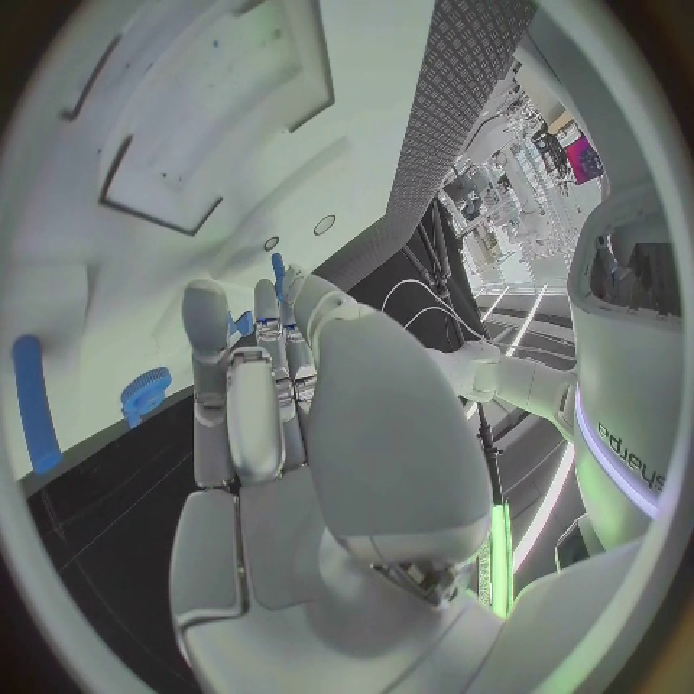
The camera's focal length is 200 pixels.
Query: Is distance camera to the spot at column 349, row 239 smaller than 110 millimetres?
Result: No.
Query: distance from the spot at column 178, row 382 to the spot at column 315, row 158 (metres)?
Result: 0.286 metres.
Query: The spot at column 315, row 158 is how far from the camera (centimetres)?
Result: 8.8 centimetres.
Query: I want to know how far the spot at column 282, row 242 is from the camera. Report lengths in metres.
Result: 0.139 metres.
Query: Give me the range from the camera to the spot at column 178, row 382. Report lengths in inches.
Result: 8.8 inches.
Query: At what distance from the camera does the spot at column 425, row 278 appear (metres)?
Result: 0.612 metres.
